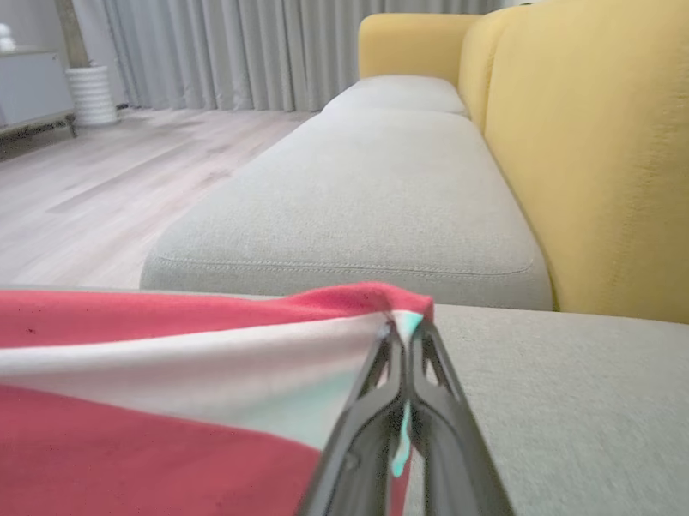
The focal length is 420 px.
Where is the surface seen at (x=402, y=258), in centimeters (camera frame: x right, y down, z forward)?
(7.4, 0.1, 53.4)

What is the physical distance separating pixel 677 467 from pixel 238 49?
12.831 ft

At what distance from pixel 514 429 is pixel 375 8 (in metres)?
3.626

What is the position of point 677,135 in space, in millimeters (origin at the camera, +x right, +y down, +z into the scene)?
(312, -117, 368)

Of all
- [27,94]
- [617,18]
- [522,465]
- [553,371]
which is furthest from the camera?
[27,94]

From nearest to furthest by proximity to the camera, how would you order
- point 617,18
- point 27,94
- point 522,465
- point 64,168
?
point 522,465 → point 617,18 → point 64,168 → point 27,94

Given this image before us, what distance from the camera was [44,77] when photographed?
2.650 metres

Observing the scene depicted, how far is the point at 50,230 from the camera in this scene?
1586 mm

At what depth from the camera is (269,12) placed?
11.232 feet

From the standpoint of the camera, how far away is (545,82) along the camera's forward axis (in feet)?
2.348

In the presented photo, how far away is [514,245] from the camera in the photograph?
0.558 meters

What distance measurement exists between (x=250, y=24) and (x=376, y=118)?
2744mm

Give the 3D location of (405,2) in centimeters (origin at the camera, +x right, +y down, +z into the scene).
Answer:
(45.6, -187.7, 324.6)

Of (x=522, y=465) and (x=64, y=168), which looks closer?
(x=522, y=465)

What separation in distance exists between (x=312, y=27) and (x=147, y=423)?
146.54 inches

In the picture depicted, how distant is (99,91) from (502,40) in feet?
9.246

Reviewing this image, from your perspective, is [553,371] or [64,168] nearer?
[553,371]

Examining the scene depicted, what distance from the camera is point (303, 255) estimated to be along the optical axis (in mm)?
553

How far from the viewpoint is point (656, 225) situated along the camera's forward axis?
0.402 meters

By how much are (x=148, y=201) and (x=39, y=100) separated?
4.525 feet

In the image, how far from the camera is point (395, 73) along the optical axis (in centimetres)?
261.8

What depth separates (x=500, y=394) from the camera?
26.4 cm

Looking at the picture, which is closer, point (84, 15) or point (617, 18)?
point (617, 18)
